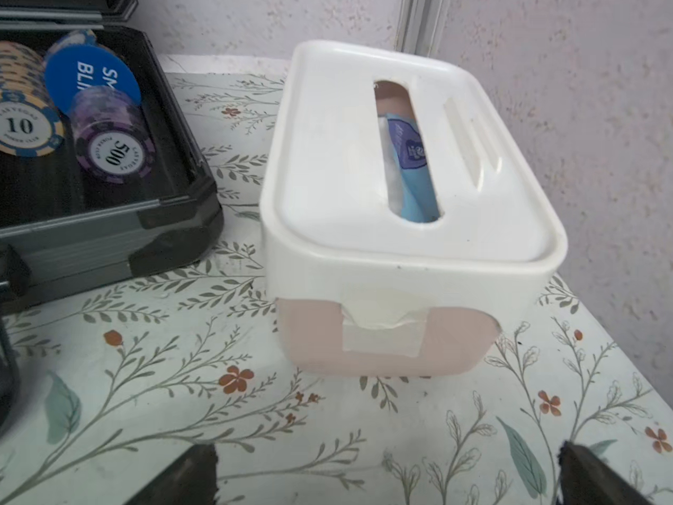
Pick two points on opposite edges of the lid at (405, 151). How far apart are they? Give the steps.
True size ≈ 12.2 cm
Endpoints: (272, 146), (522, 156)
Size in pixels = sqrt((522 - 272)^2 + (156 - 146)^2) = 250 px
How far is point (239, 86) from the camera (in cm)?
36.1
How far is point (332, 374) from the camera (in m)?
0.182
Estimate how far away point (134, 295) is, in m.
0.191
